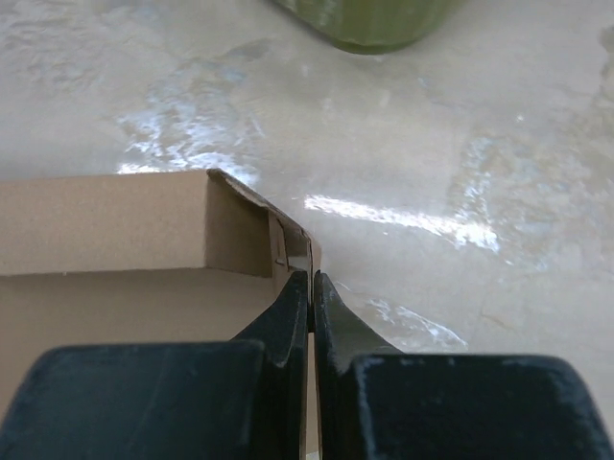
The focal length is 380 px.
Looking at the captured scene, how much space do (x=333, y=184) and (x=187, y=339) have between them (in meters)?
0.14

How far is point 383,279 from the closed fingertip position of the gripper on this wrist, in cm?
10.7

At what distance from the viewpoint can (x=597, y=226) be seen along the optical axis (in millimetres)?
243

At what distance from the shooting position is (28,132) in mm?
257

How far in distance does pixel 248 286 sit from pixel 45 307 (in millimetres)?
136

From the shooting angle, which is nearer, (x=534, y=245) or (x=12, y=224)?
(x=12, y=224)

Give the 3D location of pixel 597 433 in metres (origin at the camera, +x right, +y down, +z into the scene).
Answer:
(0.022, 0.016, 0.029)

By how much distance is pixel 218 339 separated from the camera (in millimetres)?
244

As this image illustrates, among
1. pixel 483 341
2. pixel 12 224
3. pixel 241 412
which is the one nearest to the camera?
pixel 241 412

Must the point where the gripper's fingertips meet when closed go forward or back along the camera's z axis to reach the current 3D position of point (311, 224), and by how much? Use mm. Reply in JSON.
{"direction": "forward", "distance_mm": 99}

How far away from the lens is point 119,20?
0.26 meters

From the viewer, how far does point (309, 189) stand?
249 millimetres

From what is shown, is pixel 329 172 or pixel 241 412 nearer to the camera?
pixel 241 412

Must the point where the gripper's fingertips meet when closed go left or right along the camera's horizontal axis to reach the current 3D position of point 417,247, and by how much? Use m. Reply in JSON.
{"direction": "right", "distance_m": 0.068}

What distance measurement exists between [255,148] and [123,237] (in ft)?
0.51

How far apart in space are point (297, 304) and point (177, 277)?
16.2 centimetres

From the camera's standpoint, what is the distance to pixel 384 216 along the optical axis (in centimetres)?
24.7

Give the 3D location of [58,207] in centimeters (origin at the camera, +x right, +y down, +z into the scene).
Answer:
(-7.7, -0.9, 11.2)

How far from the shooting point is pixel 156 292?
245 mm

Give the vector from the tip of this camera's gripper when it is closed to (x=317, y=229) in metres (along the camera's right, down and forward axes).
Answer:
(0.003, -0.022, 0.099)

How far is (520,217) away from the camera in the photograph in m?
0.24

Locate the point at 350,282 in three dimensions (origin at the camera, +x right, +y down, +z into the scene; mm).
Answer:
(23, 30, 246)

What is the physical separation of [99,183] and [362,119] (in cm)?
17.9

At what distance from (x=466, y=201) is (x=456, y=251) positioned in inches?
1.31

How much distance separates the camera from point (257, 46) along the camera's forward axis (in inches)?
10.03

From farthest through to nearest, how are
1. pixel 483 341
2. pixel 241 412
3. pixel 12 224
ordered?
pixel 483 341 > pixel 12 224 > pixel 241 412

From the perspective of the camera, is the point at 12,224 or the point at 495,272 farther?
the point at 495,272
